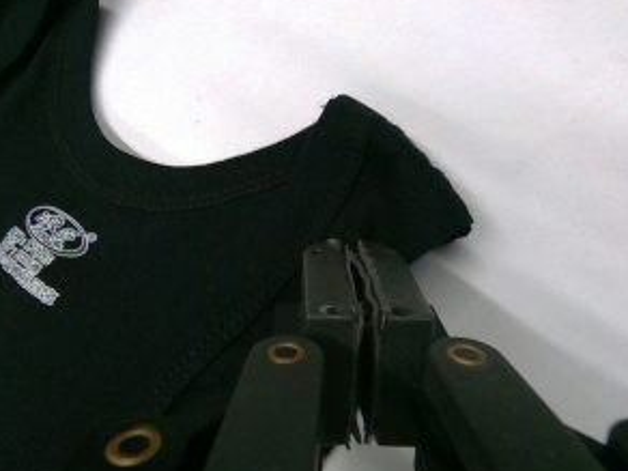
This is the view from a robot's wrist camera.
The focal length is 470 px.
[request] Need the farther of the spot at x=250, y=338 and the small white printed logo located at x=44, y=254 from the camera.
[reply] the small white printed logo located at x=44, y=254
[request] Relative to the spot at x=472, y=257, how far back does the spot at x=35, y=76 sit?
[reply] 4.6 cm
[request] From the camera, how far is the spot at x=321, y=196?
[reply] 10.4 cm
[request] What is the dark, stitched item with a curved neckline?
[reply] A black garment, like a tank top
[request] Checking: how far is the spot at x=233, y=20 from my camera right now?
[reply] 16.5 cm
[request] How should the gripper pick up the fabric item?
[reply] Pinch an edge gently and lift slowly
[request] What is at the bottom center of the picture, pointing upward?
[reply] The jaws of a black gripper
